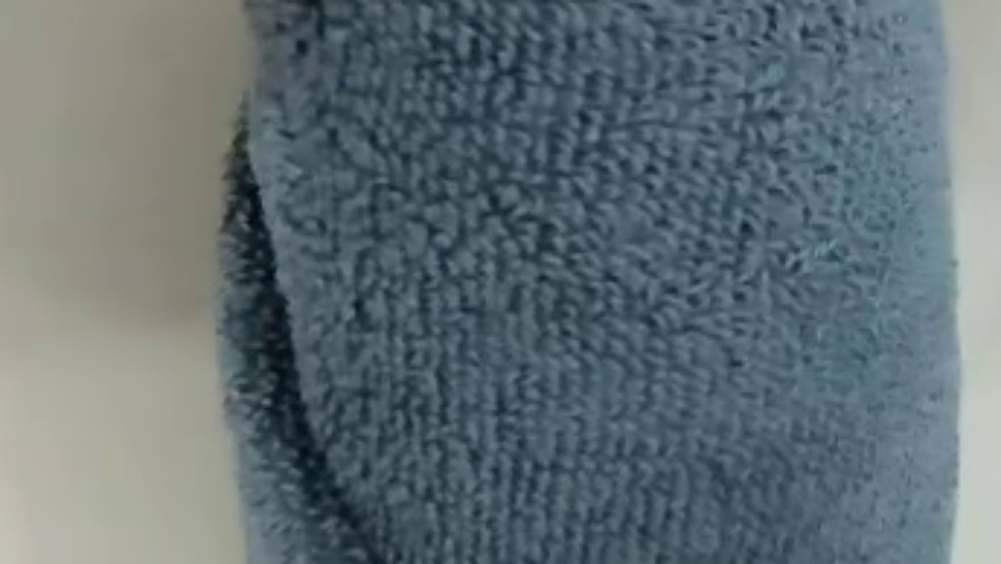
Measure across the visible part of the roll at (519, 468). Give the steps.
Real size ≈ 7.5 cm
Edges: (238, 480), (956, 451)
Apparent size = sqrt((956 - 238)^2 + (480 - 451)^2) = 719 px
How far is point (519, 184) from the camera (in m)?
0.08
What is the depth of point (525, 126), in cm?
8.1
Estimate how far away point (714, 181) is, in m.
0.09
